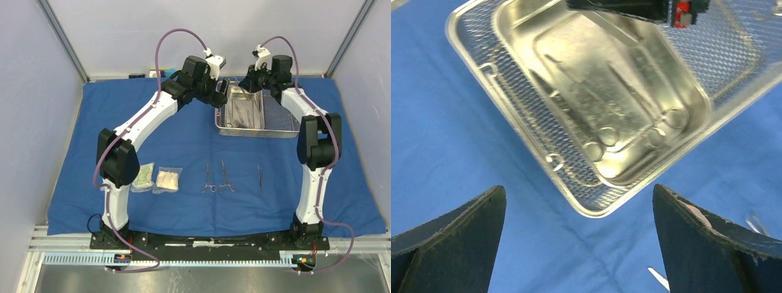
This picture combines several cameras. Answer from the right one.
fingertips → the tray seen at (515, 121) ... 14.7 centimetres
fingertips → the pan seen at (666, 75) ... 26.5 centimetres
